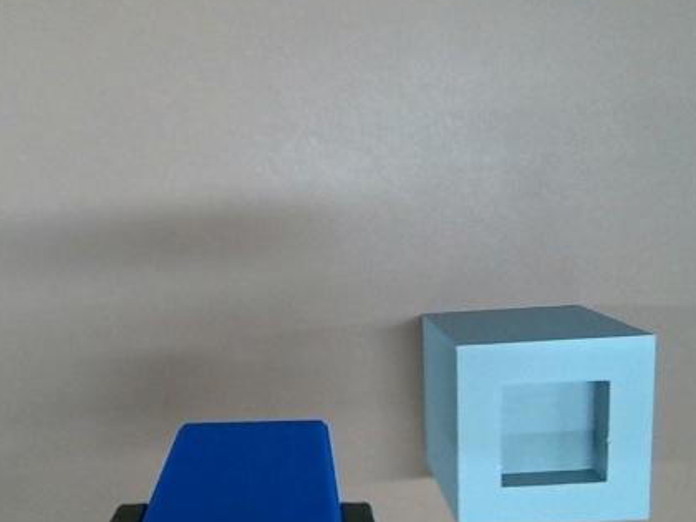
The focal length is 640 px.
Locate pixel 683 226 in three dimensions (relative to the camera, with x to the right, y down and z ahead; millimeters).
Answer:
(189, -19, 380)

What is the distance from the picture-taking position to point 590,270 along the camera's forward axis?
378mm

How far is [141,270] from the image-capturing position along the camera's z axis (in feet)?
1.167

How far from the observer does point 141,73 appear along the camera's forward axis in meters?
0.345

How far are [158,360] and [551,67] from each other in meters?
0.274

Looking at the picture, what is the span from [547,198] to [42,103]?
28.5 centimetres

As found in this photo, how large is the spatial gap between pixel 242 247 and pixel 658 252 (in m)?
0.237

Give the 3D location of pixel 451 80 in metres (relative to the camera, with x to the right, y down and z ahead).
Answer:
(0.055, -0.098, 0.360)

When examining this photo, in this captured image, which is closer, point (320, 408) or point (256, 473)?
point (256, 473)

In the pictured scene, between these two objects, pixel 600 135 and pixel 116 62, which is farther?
pixel 600 135

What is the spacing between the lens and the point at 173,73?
13.64 inches

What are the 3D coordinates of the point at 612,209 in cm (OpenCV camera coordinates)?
(14.8, -2.8, 37.5)

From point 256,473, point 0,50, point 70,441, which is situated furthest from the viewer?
point 70,441

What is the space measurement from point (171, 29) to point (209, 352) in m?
0.180

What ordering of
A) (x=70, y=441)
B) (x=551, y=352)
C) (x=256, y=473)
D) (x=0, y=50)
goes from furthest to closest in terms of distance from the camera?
(x=70, y=441) → (x=0, y=50) → (x=551, y=352) → (x=256, y=473)

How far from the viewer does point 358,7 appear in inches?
13.84

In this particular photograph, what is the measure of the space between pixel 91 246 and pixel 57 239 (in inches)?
0.79

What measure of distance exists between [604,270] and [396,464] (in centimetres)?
16.4

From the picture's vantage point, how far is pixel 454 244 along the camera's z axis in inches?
14.55

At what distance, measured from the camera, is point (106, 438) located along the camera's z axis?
1.193 ft

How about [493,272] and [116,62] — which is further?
[493,272]

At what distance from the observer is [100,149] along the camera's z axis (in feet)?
1.138

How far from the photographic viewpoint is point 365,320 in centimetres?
37.0
